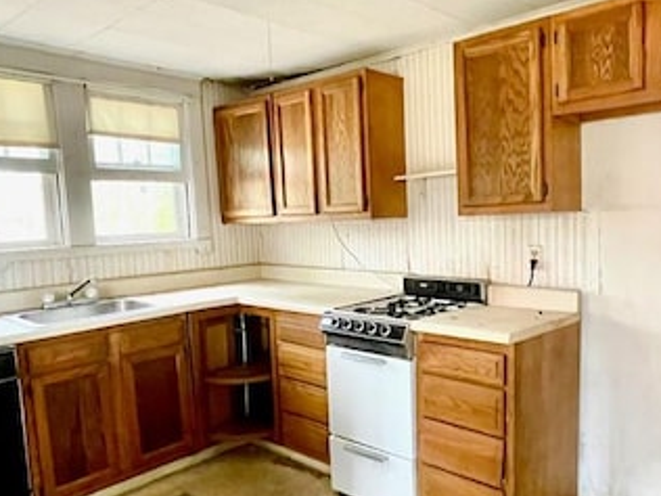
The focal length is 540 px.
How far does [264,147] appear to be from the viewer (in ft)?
12.4

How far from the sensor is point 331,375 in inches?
115

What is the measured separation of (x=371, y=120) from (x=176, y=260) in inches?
70.3

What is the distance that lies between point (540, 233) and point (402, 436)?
1247mm

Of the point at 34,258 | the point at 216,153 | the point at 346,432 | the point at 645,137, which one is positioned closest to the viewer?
the point at 645,137

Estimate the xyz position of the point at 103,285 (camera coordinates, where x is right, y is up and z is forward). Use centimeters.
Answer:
(-139, -25, 369)

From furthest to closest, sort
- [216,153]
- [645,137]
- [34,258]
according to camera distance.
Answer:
[216,153] → [34,258] → [645,137]

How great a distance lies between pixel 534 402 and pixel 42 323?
2.48 meters

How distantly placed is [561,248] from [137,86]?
289 centimetres

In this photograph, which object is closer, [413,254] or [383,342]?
[383,342]

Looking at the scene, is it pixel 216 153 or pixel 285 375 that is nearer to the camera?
pixel 285 375

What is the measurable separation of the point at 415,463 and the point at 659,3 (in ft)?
7.34

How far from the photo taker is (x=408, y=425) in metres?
2.54

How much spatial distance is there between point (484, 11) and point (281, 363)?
2261 millimetres

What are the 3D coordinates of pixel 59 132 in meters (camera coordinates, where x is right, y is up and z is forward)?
(-1.56, 0.68, 3.52)

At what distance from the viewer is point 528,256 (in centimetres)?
275

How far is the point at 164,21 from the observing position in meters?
2.93

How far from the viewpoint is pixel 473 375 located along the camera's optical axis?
2.28 m

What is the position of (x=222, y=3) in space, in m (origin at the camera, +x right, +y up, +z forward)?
(-0.47, 1.13, 2.65)

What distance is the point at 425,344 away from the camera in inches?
97.3

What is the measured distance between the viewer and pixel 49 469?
284 cm

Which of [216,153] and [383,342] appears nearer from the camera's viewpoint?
[383,342]

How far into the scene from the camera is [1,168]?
3346 mm
